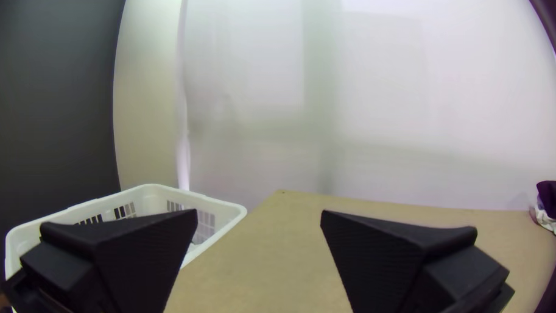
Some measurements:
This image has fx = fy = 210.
Query: What is the distance between the spot at (x=387, y=162) and the spot at (x=216, y=235), measured point to point? (Unit: mm) Roughly is fine. Digits only.
Result: 512
Query: Tell me the distance from the viewpoint to the spot at (x=112, y=107). (Unit: mm) Roughly is fine. Digits only.
Result: 865
Query: How far away from the viewer does the spot at (x=184, y=155) sit? (Unit: mm) Roughly is fine. Digits only.
Result: 773
Query: Roughly how far is the spot at (x=153, y=181) from the spot at (x=184, y=155) in the actual scene? (Unit: mm) Roughly is fine. Digits only.
Result: 249
Query: How far back from the lens is the spot at (x=387, y=162)? (Unit: mm) Roughly is fine. Digits only.
Result: 575
Query: Guess how far the spot at (x=224, y=149) is from the lens. (Unit: mm) Roughly is fine. Digits only.
Result: 717
